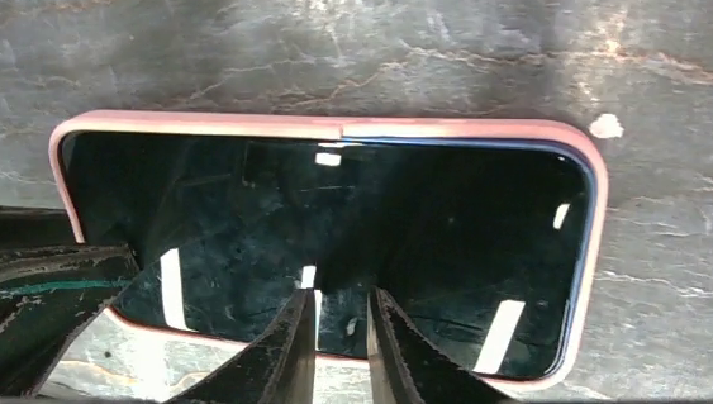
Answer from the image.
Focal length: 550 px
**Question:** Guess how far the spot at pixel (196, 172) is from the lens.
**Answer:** 15.1 cm

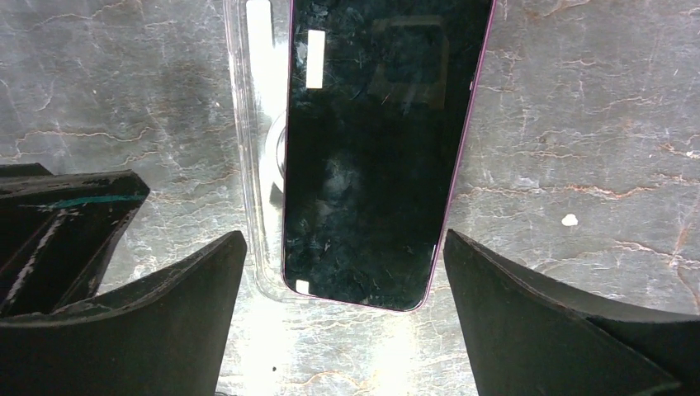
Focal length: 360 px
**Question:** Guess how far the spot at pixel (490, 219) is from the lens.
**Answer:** 17.1 cm

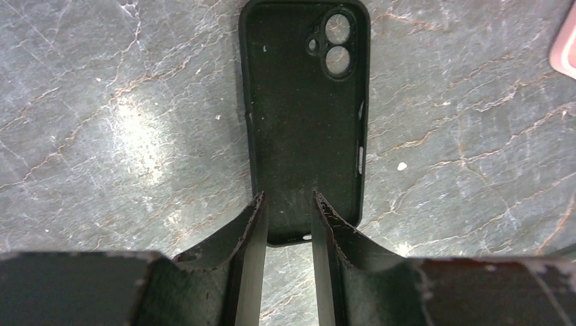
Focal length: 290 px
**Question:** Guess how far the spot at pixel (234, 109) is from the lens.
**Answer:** 17.3 cm

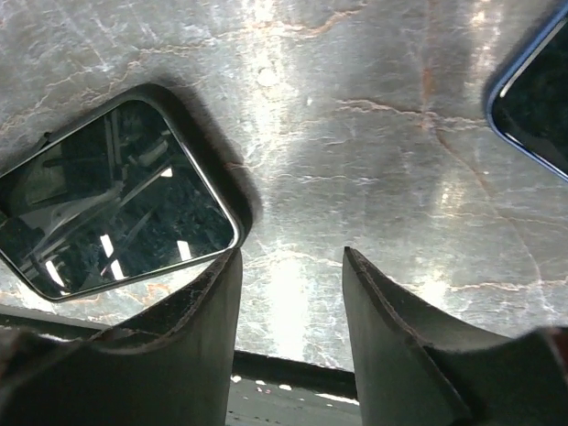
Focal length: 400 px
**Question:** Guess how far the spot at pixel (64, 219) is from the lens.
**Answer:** 19.0 cm

